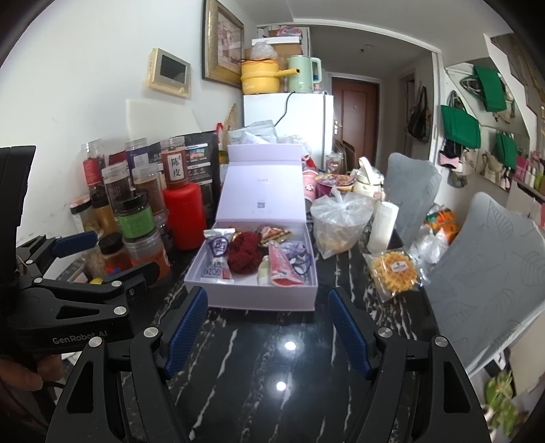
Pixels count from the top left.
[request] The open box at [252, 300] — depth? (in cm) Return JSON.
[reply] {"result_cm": 33.3}
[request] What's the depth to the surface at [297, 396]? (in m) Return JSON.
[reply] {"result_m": 0.210}
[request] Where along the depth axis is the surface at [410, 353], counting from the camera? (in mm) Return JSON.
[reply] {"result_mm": 66}
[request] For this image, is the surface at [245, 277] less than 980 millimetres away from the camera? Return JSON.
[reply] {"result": true}
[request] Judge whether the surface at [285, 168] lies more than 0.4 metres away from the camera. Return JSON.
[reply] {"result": true}
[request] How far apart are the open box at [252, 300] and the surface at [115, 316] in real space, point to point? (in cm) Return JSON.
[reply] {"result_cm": 26.8}
